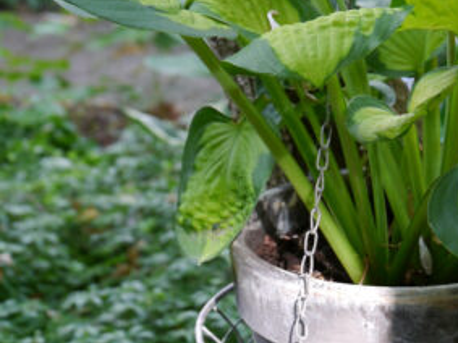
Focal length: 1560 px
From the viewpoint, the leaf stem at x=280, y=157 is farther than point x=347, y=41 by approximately 121mm.
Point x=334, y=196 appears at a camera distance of 940mm.
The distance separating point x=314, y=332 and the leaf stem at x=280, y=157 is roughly 115mm.
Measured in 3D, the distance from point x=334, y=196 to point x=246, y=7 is 126mm.
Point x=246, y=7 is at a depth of 943mm.
